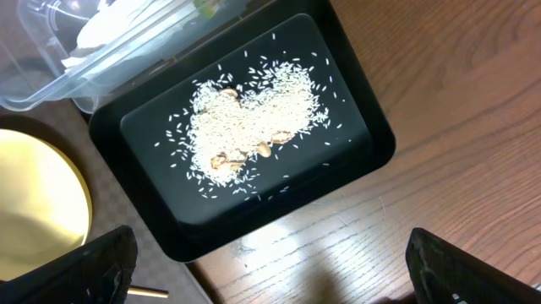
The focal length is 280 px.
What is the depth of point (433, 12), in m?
0.28
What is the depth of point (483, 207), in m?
0.32
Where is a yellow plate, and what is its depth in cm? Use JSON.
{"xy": [46, 206], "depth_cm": 33.2}
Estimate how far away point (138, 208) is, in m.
0.29
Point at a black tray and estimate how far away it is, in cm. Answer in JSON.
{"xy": [194, 223], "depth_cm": 33.2}
